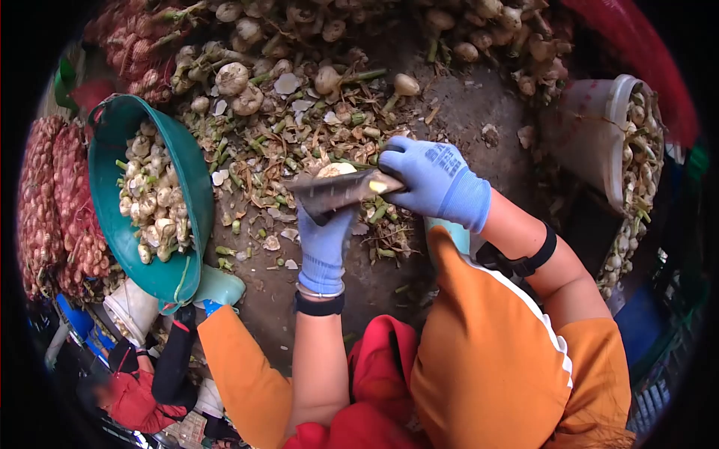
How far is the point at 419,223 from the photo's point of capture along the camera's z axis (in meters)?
0.51

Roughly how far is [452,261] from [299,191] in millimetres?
190

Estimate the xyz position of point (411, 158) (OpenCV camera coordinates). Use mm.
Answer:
(48, -74, 235)

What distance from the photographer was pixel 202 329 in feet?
1.45

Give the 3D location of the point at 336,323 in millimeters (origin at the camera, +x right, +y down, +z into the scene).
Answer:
(-40, 131, 290)

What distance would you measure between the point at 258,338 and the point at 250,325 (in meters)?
0.09

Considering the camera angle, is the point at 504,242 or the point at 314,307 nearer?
the point at 504,242

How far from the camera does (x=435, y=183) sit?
9.23 inches

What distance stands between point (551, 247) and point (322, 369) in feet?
1.11

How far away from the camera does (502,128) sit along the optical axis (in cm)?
38.3

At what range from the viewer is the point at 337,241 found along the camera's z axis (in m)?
0.25

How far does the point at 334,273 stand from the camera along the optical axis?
0.27 metres

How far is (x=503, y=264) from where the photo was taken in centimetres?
28.3

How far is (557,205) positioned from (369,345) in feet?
1.83

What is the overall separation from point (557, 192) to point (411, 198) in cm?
46.2

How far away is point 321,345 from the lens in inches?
10.66

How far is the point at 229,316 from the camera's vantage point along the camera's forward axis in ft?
1.53

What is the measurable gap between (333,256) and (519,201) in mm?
445

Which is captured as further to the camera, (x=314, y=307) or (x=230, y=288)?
(x=230, y=288)

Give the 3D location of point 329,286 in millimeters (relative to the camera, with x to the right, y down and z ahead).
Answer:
(-43, 72, 266)
